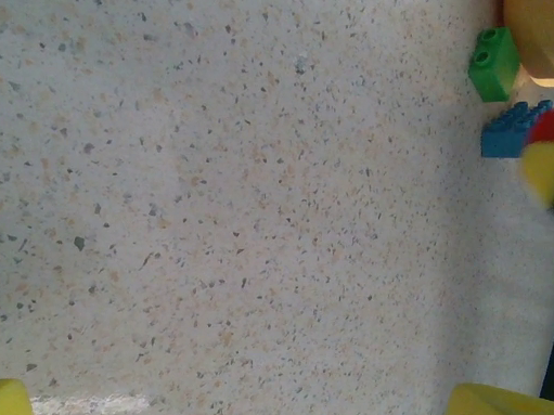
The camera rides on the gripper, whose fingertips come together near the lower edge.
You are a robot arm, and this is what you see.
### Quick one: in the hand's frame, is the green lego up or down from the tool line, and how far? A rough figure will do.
up: 2 inches

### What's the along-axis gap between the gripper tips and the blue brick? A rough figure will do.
9 inches

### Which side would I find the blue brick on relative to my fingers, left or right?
right

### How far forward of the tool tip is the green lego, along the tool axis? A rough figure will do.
9 inches

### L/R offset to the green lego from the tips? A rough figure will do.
right: 6 inches

